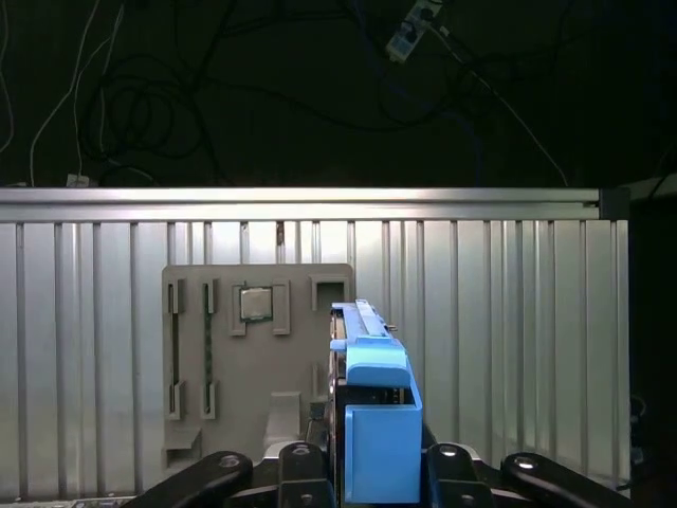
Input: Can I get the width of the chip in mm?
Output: 34 mm
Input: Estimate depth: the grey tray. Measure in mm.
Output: 457 mm
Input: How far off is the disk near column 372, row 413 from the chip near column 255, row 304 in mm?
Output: 361 mm
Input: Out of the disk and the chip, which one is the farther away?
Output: The chip
